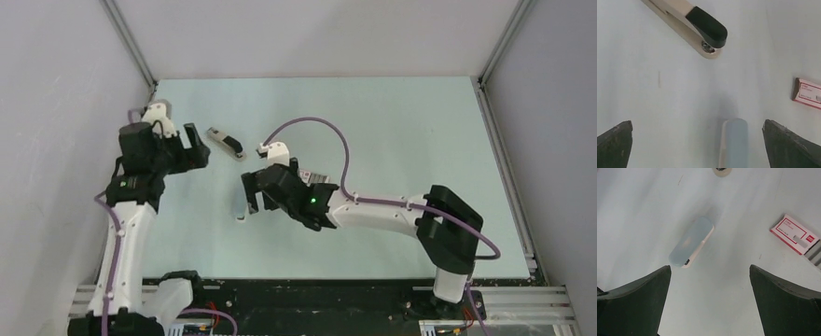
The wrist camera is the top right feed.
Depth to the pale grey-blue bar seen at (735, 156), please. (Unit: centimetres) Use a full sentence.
Looking through the camera, the pale grey-blue bar seen at (735, 156) is about 36.2 cm away.
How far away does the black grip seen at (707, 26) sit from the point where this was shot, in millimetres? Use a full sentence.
The camera sees the black grip seen at (707, 26) at a depth of 337 mm.
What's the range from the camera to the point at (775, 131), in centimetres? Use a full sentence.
Along the camera's viewing axis, the point at (775, 131) is 13.1 cm out.
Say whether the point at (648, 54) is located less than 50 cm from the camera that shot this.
Yep
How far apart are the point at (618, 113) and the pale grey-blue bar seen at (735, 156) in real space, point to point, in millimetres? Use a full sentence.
The point at (618, 113) and the pale grey-blue bar seen at (735, 156) sit about 180 mm from each other.
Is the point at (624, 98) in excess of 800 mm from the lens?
Nope
